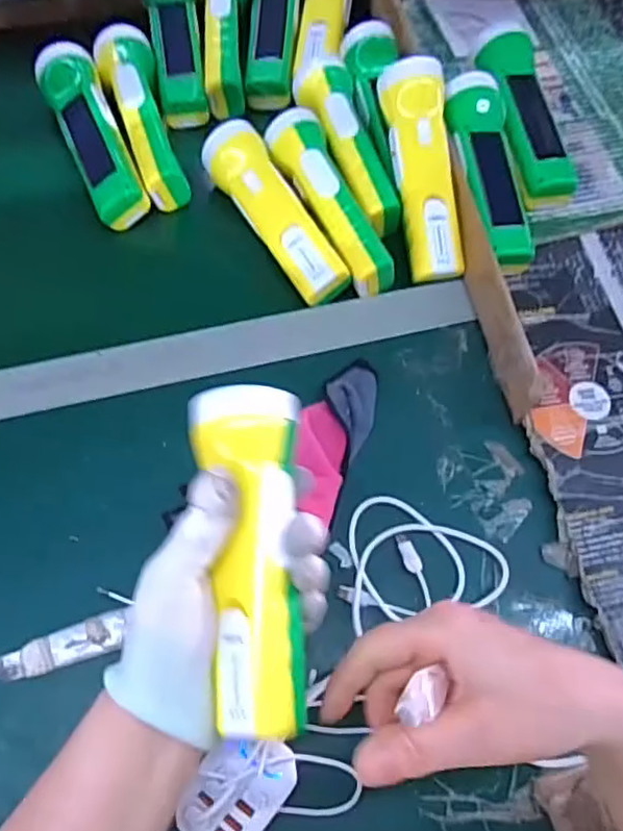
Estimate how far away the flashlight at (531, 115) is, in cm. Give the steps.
Edges: (495, 25), (553, 201)
Real size ~ 16.1 cm
Size in the image = sqrt((553 - 495)**2 + (201 - 25)**2) = 185 px
Focal length ~ 670 px
Distance from the camera = focal length * real size / size in the image = 670 * 16.1 / 185 = 58.3 cm
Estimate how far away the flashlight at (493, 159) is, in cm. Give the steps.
Edges: (466, 71), (509, 270)
Real size ~ 16.9 cm
Size in the image = sqrt((509 - 466)**2 + (270 - 71)**2) = 204 px
Distance from the camera = focal length * real size / size in the image = 670 * 16.9 / 204 = 55.5 cm
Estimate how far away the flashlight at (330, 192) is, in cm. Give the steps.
Edges: (281, 112), (379, 293)
Real size ~ 17.2 cm
Size in the image = sqrt((379 - 281)**2 + (293 - 112)**2) = 206 px
Distance from the camera = focal length * real size / size in the image = 670 * 17.2 / 206 = 55.9 cm
